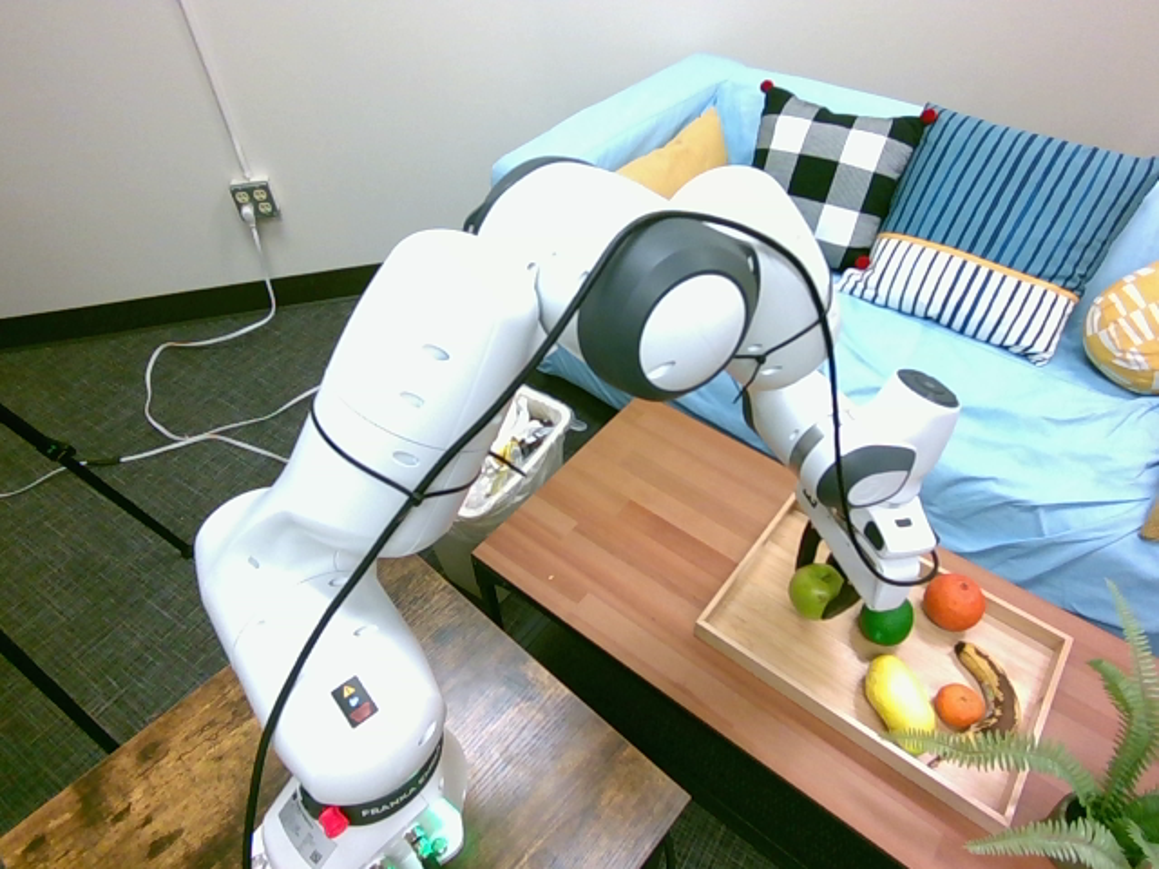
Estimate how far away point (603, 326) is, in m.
0.39
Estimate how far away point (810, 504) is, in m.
0.92
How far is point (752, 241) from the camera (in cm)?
45.9
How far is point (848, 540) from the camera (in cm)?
84.3
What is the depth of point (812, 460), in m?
0.71
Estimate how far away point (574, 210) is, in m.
0.42
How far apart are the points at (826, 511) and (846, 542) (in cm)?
5.0
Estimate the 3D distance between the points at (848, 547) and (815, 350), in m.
0.39
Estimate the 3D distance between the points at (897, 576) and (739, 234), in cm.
48.7
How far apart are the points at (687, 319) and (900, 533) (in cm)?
51.0
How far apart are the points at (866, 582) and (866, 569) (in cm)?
1.5
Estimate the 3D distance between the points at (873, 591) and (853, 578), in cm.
3.7
